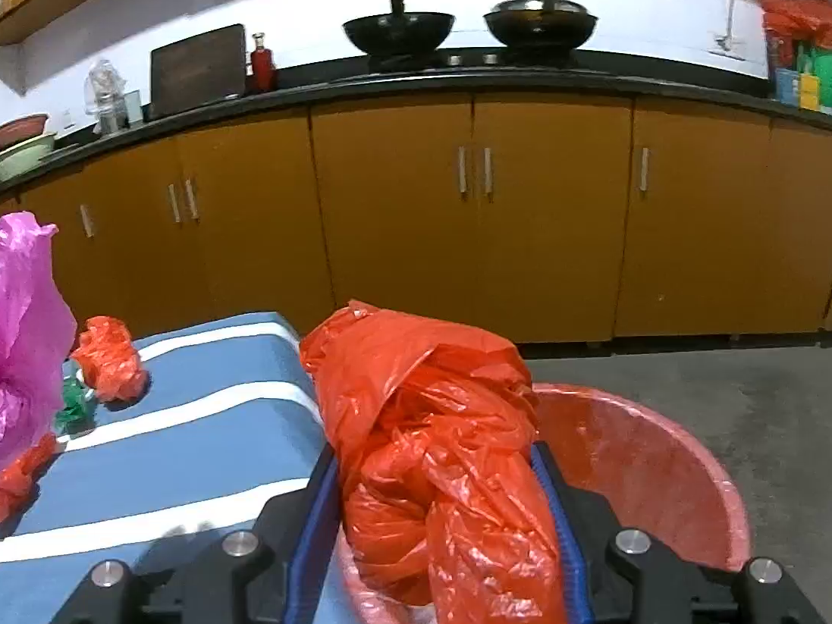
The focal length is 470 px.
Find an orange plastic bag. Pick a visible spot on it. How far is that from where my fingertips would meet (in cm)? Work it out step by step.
Where the fingertips would meet: at (441, 469), depth ~ 12.9 cm
Orange plastic bag: at (425, 406), depth ~ 11.1 cm
Forward = object depth - fingertip depth = 11.1 - 12.9 = -1.8 cm
Right of the fingertips ~ -0.4 cm
Down from the fingertips ~ -2.1 cm
Straight-line distance = sqrt(forward**2 + right**2 + down**2) = sqrt((-1.8)**2 + (-0.4)**2 + (-2.1)**2) = 2.8 cm
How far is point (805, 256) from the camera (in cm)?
103.1
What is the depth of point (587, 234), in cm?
107.6
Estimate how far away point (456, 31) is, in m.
1.28
